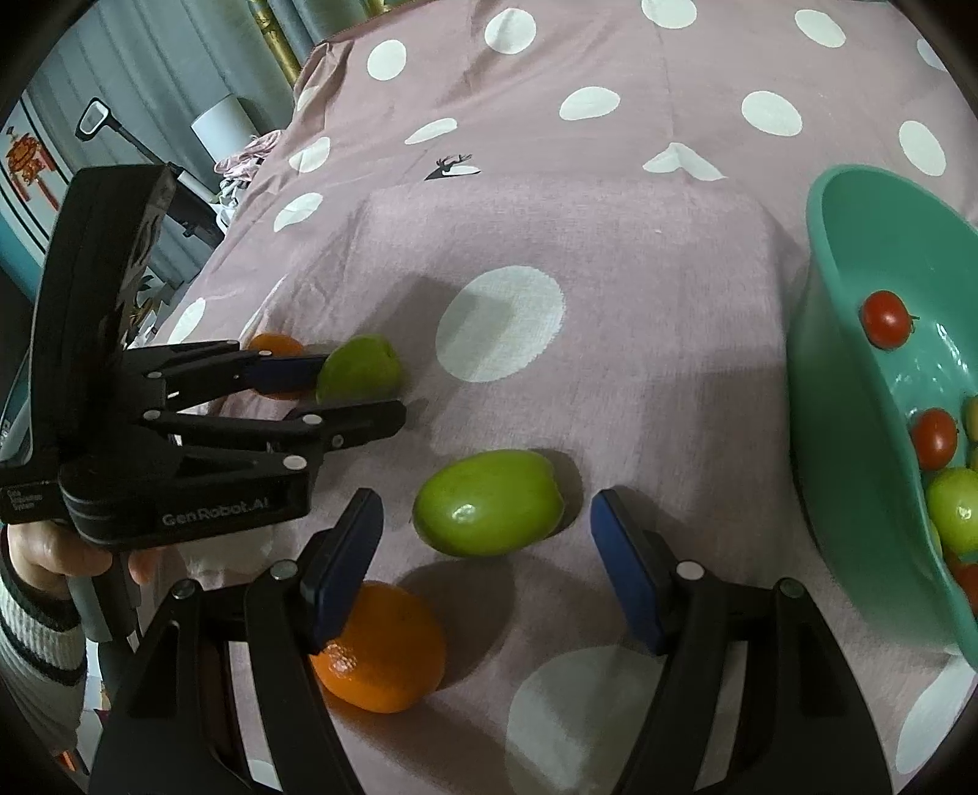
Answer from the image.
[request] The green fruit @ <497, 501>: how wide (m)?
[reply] I'd estimate 0.033 m.
